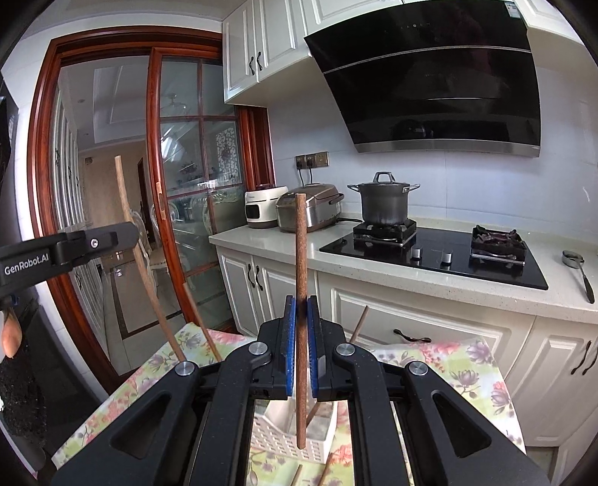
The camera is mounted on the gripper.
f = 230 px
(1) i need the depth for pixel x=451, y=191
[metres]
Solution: 0.903
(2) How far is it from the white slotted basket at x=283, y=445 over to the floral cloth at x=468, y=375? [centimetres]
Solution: 37.3
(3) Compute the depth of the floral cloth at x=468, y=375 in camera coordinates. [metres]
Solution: 0.317
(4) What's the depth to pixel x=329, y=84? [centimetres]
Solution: 86.2
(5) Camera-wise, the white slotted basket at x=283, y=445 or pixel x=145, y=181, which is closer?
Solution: white slotted basket at x=283, y=445
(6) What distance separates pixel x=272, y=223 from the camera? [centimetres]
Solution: 130.6
